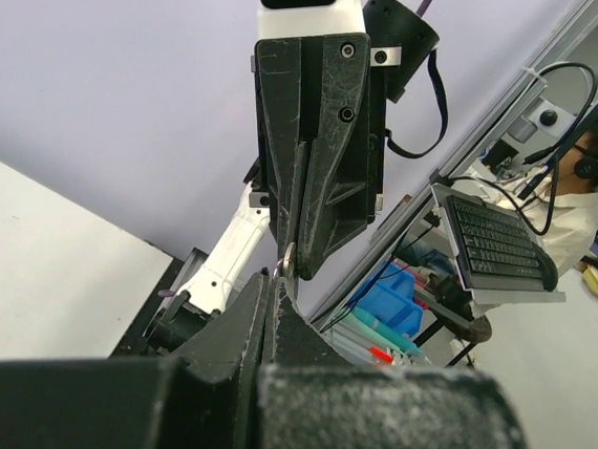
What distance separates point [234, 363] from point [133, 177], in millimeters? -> Roughly 767 millimeters
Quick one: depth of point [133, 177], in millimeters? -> Roughly 769 millimeters
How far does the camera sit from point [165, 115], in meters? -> Roughly 0.713 meters
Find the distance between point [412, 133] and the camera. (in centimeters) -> Roughly 69.0 centimeters
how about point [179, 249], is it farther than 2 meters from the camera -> No
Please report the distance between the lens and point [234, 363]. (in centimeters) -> Roughly 7.2 centimeters
